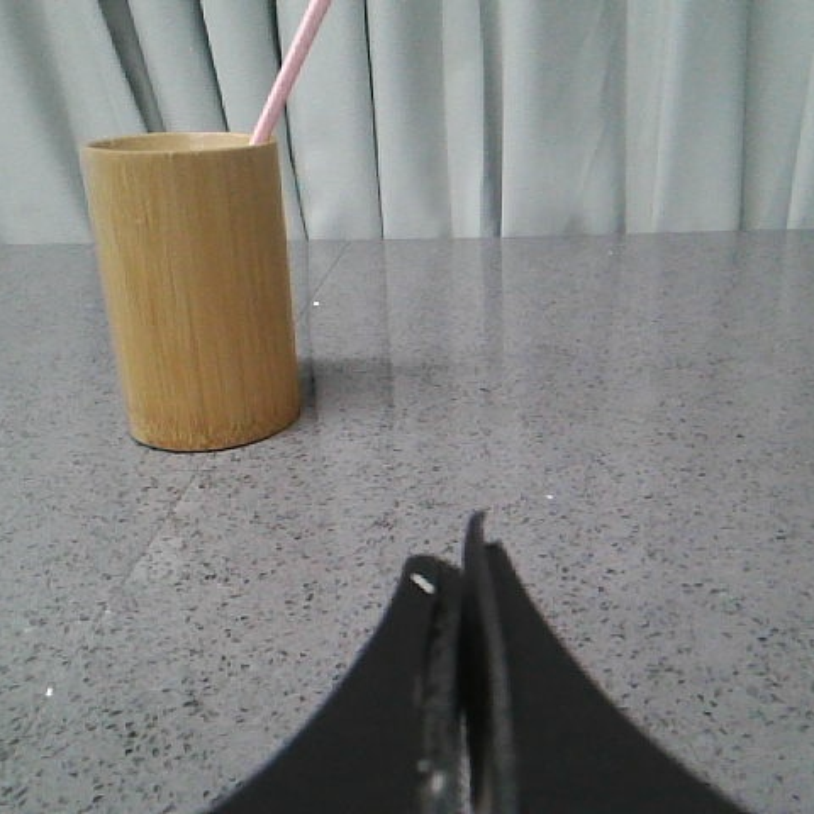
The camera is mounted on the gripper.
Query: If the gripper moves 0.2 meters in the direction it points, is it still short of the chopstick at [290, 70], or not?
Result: yes
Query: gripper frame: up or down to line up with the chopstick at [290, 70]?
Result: up
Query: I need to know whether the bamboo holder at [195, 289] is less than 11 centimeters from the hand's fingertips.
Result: no
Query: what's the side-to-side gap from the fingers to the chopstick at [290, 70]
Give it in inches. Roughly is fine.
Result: left by 3 inches
